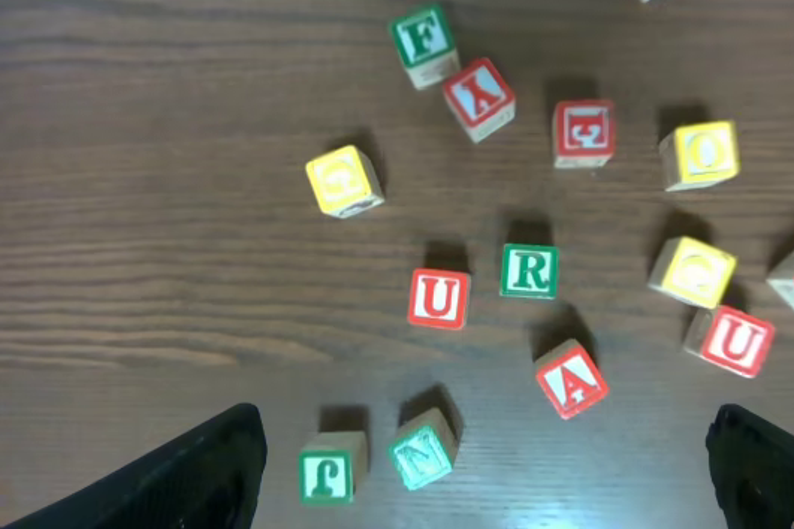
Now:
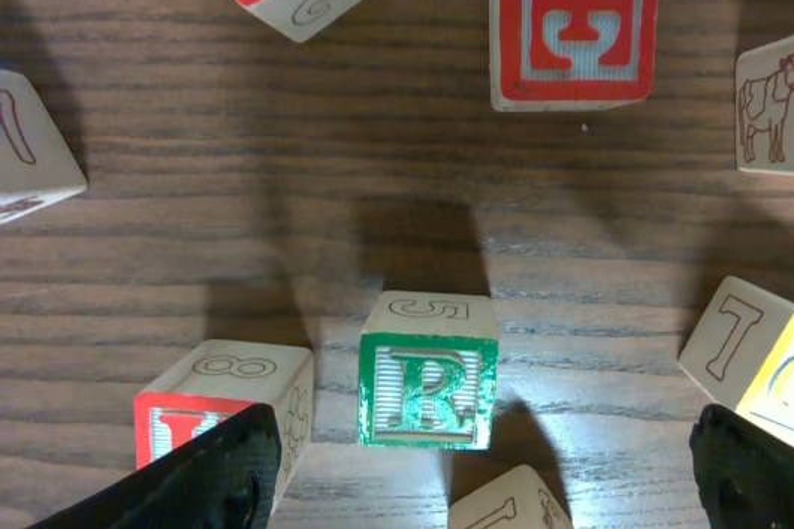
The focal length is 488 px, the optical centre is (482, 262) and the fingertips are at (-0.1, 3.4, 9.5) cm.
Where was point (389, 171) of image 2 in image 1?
[511, 193]
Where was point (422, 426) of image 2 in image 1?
[528, 287]
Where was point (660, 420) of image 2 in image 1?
[641, 316]
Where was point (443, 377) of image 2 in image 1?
[536, 265]
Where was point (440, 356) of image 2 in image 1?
[535, 254]
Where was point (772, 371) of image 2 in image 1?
[677, 265]
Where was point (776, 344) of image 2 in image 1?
[676, 253]
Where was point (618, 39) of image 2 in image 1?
[599, 133]
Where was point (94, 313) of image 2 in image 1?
[379, 256]
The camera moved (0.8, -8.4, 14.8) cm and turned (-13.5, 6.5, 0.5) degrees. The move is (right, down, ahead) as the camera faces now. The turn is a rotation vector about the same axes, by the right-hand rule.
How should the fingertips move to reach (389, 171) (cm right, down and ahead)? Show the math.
Same point in image 1: (511, 193)
Lens distortion: small
With the camera's turn undone = (511, 193) rotated by (13.5, -6.5, -0.5) degrees = (454, 69)
Parallax in y = 69 − 171 = -102 px
Pixels from centre = 69 − 262 = -193 px
Depth = (focal length × move down − pixels from centre × move ahead) ÷ parallax = (488 × (-8.4) − (-193) × 14.8) ÷ (-102) = (-4099.2 − (-2856.4)) ÷ (-102) = -1242.8 ÷ (-102) = 12.2 cm
Right of the camera = (x − centre x) × depth ÷ focal length = (389 − 482) × 12.2 ÷ 488 = -2.3 cm
Down from the camera = (y − centre y) × depth ÷ focal length = (171 − 262) × 12.2 ÷ 488 = -2.3 cm
From the fingertips = (right, down, depth) − fingertips = (-2.3, -2.3, 12.2) − (-0.1, 3.4, 9.5) = (-2.2, -5.7, 2.7) cm
Between the fingers? no
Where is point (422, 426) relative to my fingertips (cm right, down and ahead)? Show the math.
Same point in image 1: (528, 287)
Lens distortion: small
With the camera's turn undone = (528, 287) rotated by (13.5, -6.5, -0.5) degrees = (472, 171)
Parallax in y = 171 − 426 = -255 px
Pixels from centre = 171 − 262 = -91 px
Depth = (focal length × move down − pixels from centre × move ahead) ÷ parallax = (488 × (-8.4) − (-91) × 14.8) ÷ (-255) = (-4099.2 − (-1346.8)) ÷ (-255) = -2752.4 ÷ (-255) = 10.8 cm
Right of the camera = (x − centre x) × depth ÷ focal length = (422 − 482) × 10.8 ÷ 488 = -1.3 cm
Down from the camera = (y − centre y) × depth ÷ focal length = (426 − 262) × 10.8 ÷ 488 = 3.6 cm
From the fingertips = (right, down, depth) − fingertips = (-1.3, 3.6, 10.8) − (-0.1, 3.4, 9.5) = (-1.2, 0.2, 1.3) cm
Between the fingers? maybe
